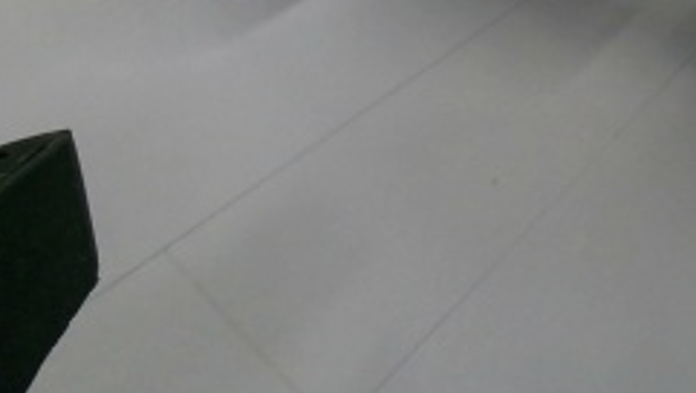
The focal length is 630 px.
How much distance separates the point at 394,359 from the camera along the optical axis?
0.762ft

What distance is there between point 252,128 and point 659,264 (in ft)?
0.639

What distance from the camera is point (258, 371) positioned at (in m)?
0.220

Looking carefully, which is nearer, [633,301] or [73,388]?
[73,388]

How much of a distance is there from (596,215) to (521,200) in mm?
38

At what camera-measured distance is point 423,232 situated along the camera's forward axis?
266 millimetres

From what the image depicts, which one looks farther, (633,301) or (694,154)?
(694,154)

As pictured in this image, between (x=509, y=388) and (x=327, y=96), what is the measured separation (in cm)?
15.3

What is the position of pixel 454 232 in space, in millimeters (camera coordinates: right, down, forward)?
(46, 16, 270)

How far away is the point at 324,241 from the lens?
0.254m

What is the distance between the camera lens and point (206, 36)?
303mm

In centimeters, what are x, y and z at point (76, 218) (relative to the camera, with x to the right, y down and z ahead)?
(-3.6, 0.3, 8.4)

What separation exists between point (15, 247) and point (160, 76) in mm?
225

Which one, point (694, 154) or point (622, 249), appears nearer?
point (622, 249)

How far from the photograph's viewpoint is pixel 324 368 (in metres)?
0.225

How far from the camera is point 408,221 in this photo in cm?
26.8

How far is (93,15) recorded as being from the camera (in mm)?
296

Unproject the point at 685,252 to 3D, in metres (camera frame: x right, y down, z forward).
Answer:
(0.159, 0.027, 0.290)

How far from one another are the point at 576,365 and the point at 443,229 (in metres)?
0.077

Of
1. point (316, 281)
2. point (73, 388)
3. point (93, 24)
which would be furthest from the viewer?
point (93, 24)

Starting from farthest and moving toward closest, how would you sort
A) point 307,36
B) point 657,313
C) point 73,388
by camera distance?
point 307,36 → point 657,313 → point 73,388

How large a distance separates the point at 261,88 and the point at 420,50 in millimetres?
89

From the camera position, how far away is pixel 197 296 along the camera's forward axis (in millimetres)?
231
